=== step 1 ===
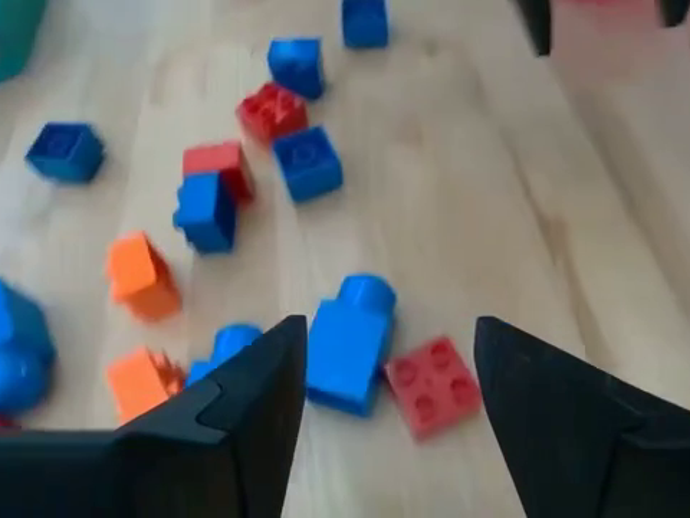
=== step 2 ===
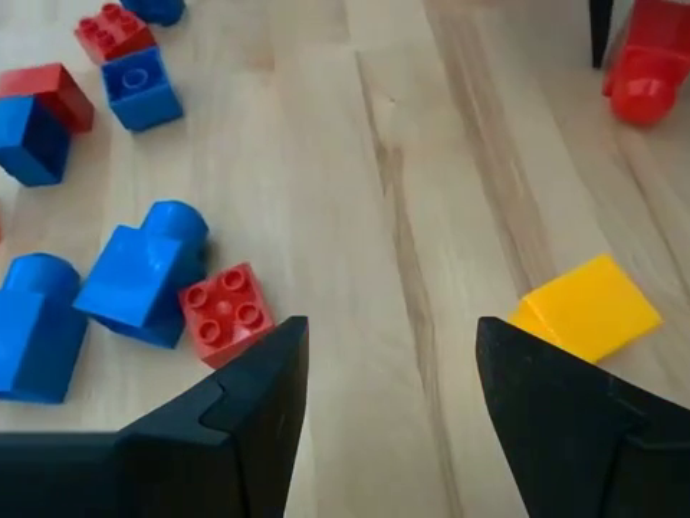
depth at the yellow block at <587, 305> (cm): 16.6
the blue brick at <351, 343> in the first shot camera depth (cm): 19.1
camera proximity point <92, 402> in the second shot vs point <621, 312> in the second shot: point <621, 312> in the second shot
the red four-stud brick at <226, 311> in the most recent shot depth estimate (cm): 18.6
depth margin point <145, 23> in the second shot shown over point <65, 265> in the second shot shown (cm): 9.5
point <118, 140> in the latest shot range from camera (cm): 25.5
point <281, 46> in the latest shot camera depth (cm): 28.0
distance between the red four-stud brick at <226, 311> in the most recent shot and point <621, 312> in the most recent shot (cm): 14.7
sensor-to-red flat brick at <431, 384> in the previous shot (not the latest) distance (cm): 19.0
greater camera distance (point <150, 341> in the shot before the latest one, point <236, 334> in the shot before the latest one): point <150, 341> in the shot before the latest one
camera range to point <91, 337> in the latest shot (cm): 20.4
